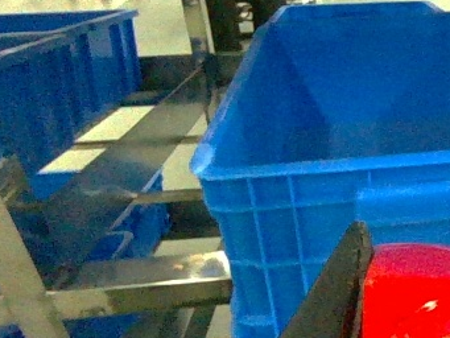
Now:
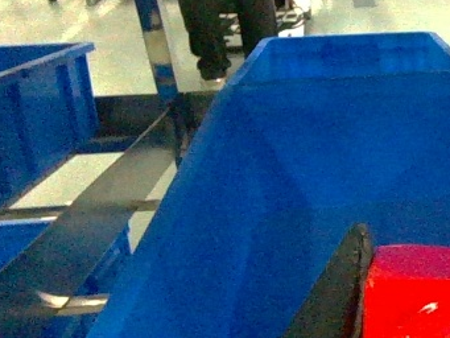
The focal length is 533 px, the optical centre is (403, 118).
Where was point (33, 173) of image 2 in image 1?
[97, 109]
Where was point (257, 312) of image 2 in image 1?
hidden
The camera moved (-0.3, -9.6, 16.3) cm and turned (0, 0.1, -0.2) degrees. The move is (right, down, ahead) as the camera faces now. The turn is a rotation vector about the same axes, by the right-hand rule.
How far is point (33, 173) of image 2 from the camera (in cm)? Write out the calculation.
Same point in image 1: (97, 109)
Lens distortion: small
Corrected for the turn = (97, 109) rotated by (0, -0.1, 0.2) degrees = (96, 108)
Disparity in y = 108 - 173 = -65 px
Pixels from centre = 108 - 118 = -10 px
Depth = (focal length × move down - pixels from centre × move ahead) / disparity = (533 × (-9.6) - (-10) × 16.3) / (-65) = (-5116.8 - (-163)) / (-65) = -4953.8 / (-65) = 76.2 cm
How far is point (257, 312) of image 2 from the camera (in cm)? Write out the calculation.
Same point in image 1: hidden, so can't triangulate
Depth ≈ 47.9 cm
